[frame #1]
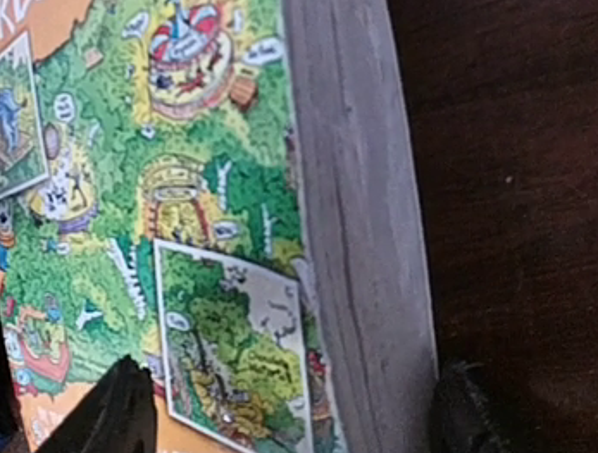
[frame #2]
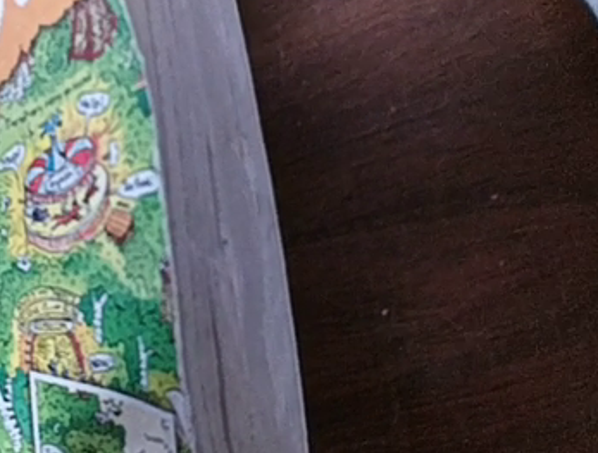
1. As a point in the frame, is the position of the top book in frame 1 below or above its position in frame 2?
Above.
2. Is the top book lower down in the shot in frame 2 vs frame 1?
Yes.
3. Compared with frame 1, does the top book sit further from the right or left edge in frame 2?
Right.
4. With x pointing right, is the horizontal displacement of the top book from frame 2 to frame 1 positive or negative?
Positive.
